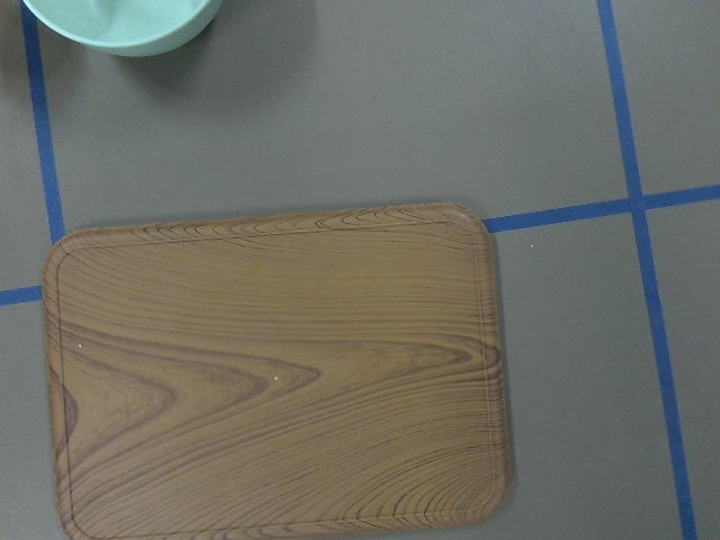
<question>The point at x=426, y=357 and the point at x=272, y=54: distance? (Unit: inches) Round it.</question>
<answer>approx. 9 in</answer>
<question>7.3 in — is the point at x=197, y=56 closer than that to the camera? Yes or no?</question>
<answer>no</answer>
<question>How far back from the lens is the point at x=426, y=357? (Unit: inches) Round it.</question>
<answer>approx. 14 in</answer>
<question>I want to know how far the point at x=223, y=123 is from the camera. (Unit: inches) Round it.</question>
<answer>approx. 14 in</answer>
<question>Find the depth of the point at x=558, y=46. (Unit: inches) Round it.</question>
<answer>approx. 15 in</answer>
